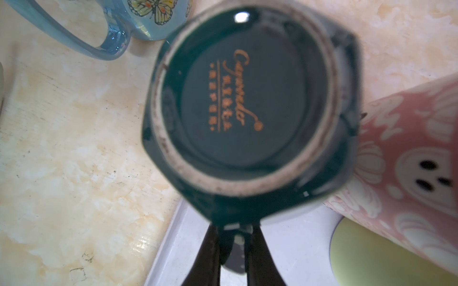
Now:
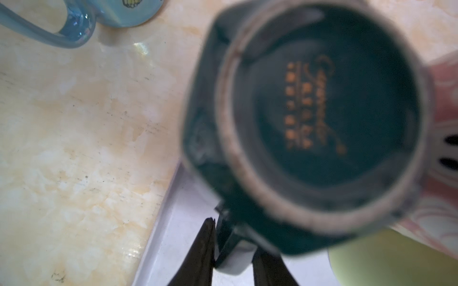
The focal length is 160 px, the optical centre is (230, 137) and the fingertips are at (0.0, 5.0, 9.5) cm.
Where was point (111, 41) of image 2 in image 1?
[141, 52]
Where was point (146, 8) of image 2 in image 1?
[173, 24]
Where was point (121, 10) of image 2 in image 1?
[152, 26]
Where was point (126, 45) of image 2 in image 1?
[153, 56]
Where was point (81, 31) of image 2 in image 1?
[118, 45]
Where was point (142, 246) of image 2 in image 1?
[159, 237]
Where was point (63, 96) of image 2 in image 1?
[98, 100]
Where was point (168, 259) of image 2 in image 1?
[181, 251]
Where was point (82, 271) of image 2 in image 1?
[108, 254]
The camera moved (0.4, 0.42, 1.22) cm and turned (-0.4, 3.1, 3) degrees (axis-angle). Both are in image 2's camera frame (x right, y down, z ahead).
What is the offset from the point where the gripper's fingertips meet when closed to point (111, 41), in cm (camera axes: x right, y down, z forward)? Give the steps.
In image 1: (141, 52)
Lens distortion: small
Without the rotation = (141, 52) rotated by (0.4, -3.1, -3) degrees = (124, 53)
Disparity in x = 124 - 111 = 13 px
Pixels from centre = 124 - 230 = -106 px
Depth = (focal length * move right - pixels from centre * move ahead) / disparity = (160 * 0.4 - (-106) * 1.22) / 13 = (64 - (-129.32)) / 13 = 193.32 / 13 = 14.9 cm
Right of the camera: about -11.2 cm
Down from the camera: about -8.4 cm
From the fingertips = (right, down, depth) - fingertips = (-11.2, -8.4, 14.9) - (0.0, 5.0, 9.5) = (-11.2, -13.4, 5.4) cm
Would closing now pinch that exact spot? no
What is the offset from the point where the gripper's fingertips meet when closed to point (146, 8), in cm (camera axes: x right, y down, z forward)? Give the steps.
In image 1: (173, 24)
Lens distortion: small
Without the rotation = (173, 24) rotated by (0.4, -3.1, -3) degrees = (157, 23)
Disparity in y = 23 - 8 = 15 px
Pixels from centre = 23 - 137 = -114 px
Depth = (focal length * move down - pixels from centre * move ahead) / disparity = (160 * 0.42 - (-114) * 1.22) / 15 = (67.2 - (-139.08)) / 15 = 206.28 / 15 = 13.8 cm
Right of the camera: about -7.3 cm
Down from the camera: about -10.4 cm
From the fingertips = (right, down, depth) - fingertips = (-7.3, -10.4, 13.8) - (0.0, 5.0, 9.5) = (-7.3, -15.4, 4.3) cm
Would closing now pinch that exact spot? no
